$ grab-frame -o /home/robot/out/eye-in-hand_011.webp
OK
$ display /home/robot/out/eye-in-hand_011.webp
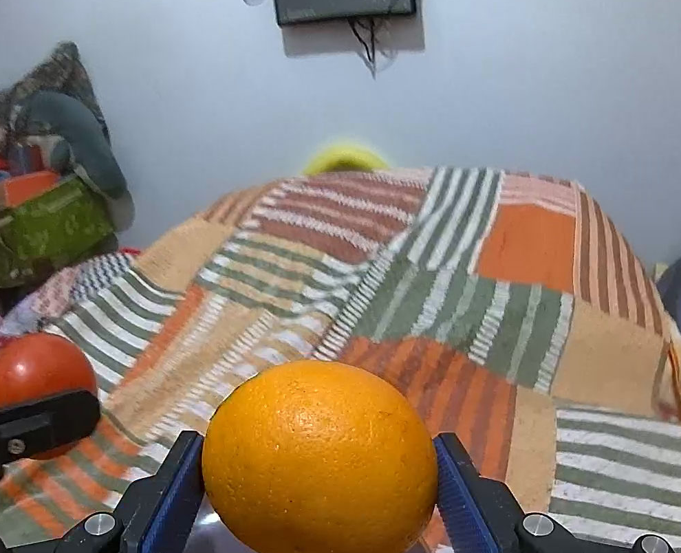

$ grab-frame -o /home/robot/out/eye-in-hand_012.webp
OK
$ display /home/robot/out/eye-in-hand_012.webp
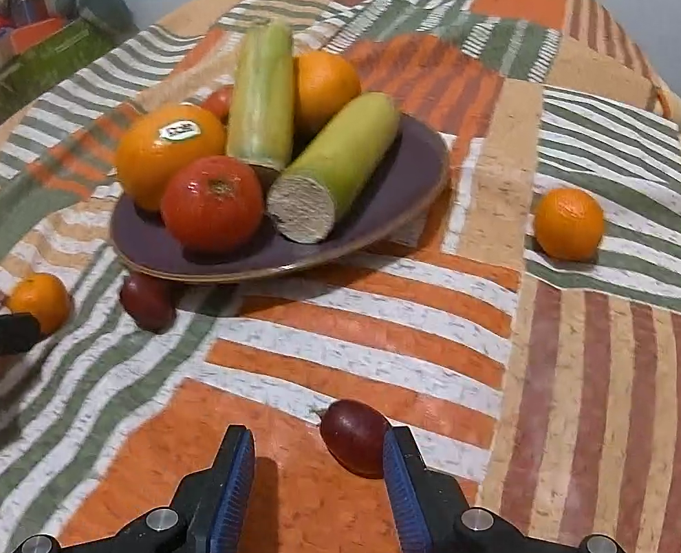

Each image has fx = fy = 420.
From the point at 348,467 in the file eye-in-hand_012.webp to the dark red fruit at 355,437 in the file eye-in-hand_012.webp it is 1.2 cm.
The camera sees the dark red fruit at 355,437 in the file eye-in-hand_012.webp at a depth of 12.1 cm.
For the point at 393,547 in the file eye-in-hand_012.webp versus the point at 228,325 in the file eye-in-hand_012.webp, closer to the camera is the point at 393,547 in the file eye-in-hand_012.webp.
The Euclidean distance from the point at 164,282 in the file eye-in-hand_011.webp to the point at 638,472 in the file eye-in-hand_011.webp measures 50.1 cm.
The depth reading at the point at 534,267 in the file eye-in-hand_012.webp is 18.6 cm.
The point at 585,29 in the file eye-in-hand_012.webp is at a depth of 41.1 cm.
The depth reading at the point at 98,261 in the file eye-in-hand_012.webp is 21.4 cm.
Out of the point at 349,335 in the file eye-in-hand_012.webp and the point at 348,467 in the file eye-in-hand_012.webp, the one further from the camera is the point at 349,335 in the file eye-in-hand_012.webp.
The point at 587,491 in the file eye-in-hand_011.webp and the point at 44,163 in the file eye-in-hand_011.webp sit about 168.7 cm from each other.
